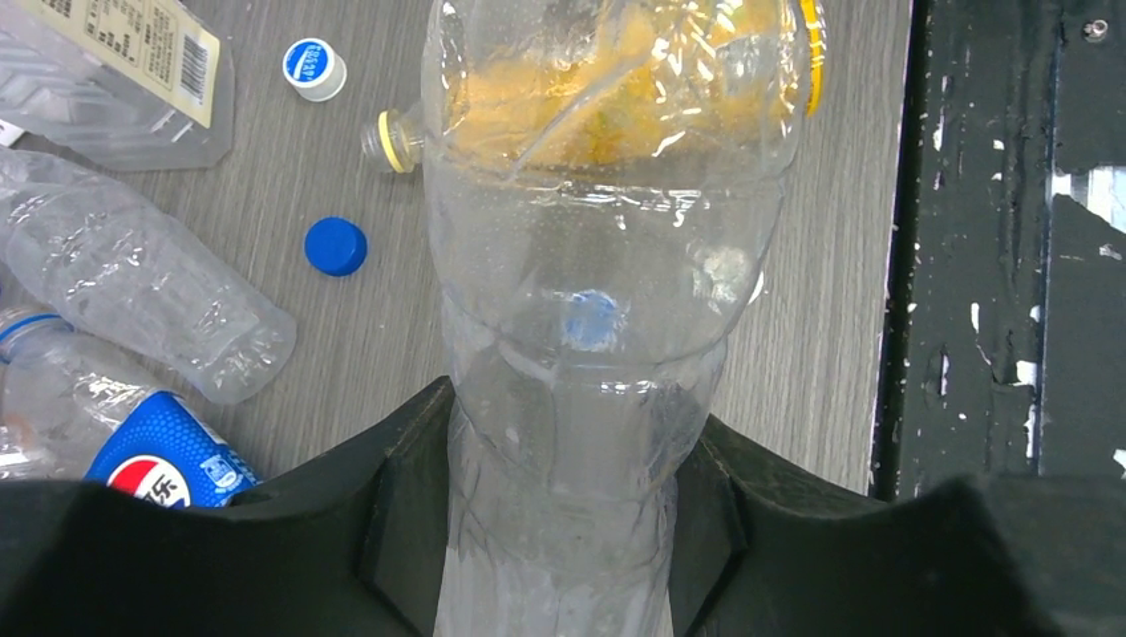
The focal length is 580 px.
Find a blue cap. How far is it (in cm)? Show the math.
Location: (333, 239)
Edges: (309, 233), (363, 261)
Span in the image = sqrt((363 - 309)^2 + (261 - 233)^2) = 61 px
Actual span ≈ 3.1 cm
Distance from the camera = focal length * actual span / span in the image = 580 * 3.1 / 61 = 29.5 cm
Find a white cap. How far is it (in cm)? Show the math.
Location: (315, 69)
Edges: (294, 88), (333, 50)
Span in the image = sqrt((333 - 294)^2 + (88 - 50)^2) = 54 px
Actual span ≈ 3.0 cm
Distance from the camera = focal length * actual span / span in the image = 580 * 3.0 / 54 = 32.2 cm
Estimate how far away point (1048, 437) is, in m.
0.262
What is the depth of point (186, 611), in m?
0.047
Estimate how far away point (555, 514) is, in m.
0.095
